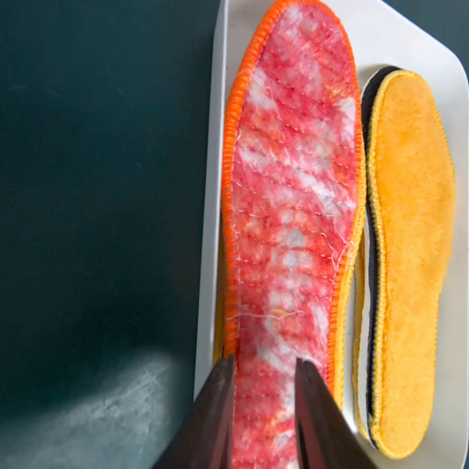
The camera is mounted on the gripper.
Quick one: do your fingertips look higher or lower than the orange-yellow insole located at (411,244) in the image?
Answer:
lower
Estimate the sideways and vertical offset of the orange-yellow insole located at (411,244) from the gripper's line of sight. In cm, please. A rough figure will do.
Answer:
9 cm to the right, 1 cm up
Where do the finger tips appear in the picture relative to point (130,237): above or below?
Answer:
below
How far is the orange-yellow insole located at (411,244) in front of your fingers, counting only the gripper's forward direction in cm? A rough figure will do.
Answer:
8 cm
